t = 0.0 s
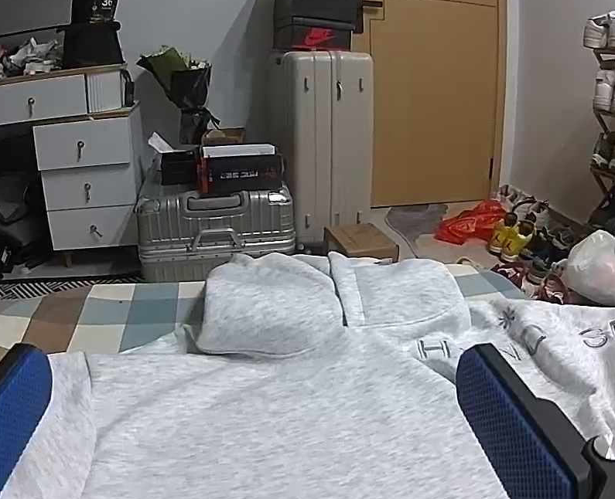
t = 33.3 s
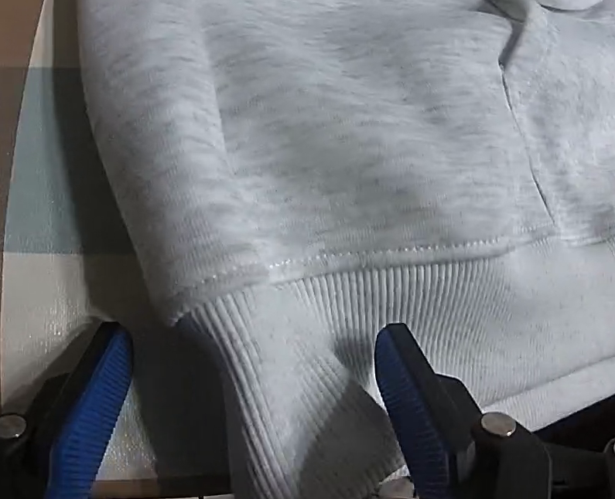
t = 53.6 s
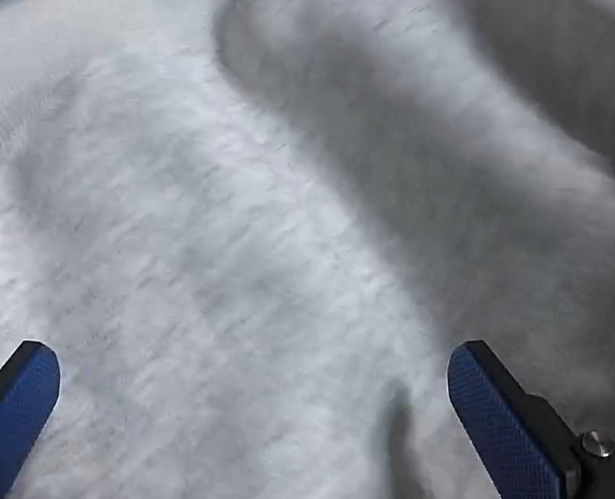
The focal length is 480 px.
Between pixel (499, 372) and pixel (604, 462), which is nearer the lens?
Pixel (604, 462) sits closer.

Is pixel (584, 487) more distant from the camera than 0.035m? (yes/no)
yes

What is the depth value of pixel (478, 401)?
I'd say 0.10m.

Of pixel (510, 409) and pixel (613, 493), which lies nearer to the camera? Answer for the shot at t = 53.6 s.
The nearer one is pixel (613, 493).

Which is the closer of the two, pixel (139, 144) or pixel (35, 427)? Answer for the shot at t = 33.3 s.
Going with pixel (35, 427).

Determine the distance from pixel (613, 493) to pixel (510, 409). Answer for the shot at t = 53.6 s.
It's about 0.03m.

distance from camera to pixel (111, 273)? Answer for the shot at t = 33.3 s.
The depth is 0.11m.

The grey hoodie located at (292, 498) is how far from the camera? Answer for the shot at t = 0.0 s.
I'd say 0.27m.

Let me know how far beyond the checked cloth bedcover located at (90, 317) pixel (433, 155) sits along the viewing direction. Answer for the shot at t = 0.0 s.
1.69m farther.

